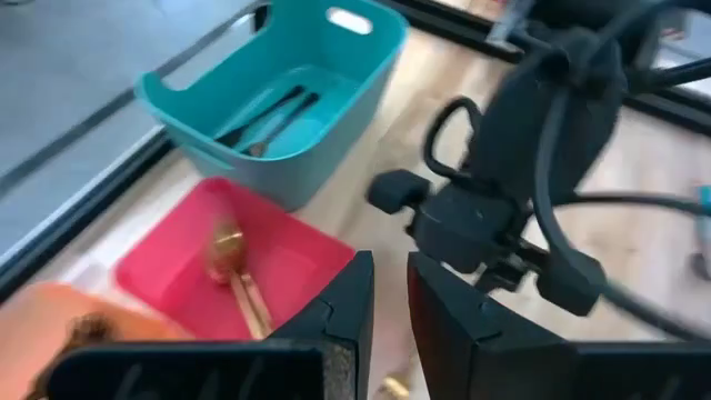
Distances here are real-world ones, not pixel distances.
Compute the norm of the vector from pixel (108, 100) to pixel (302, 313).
1.946 metres
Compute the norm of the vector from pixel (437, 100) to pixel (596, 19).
0.310 metres
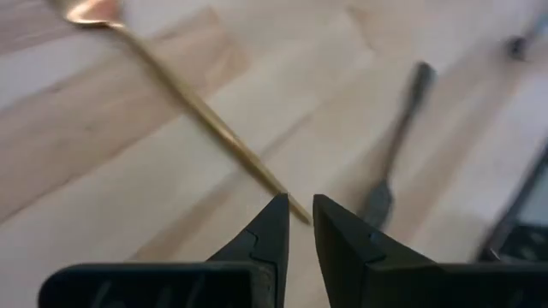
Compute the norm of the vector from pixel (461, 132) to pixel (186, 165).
0.237 metres
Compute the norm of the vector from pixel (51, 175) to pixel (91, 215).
0.025 metres
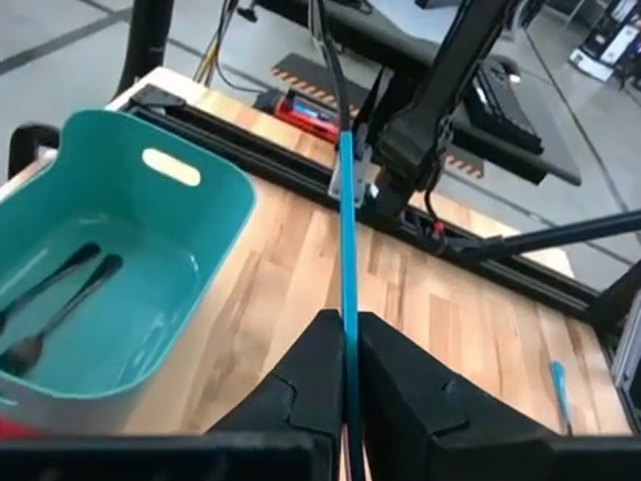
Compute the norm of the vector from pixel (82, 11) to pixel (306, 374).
3.190 metres
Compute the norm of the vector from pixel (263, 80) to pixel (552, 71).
3.756 metres
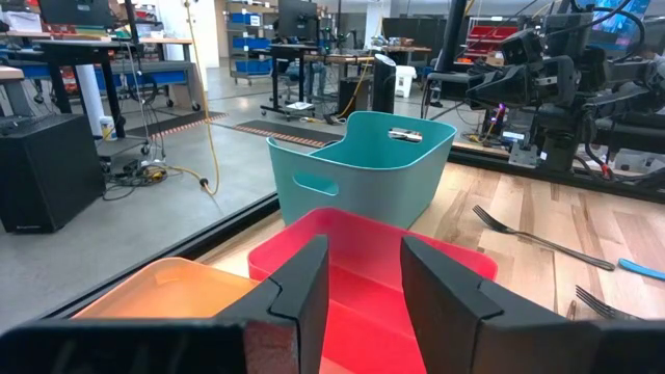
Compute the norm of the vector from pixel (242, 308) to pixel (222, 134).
4.172 metres
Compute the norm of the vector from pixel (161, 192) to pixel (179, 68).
2.258 metres
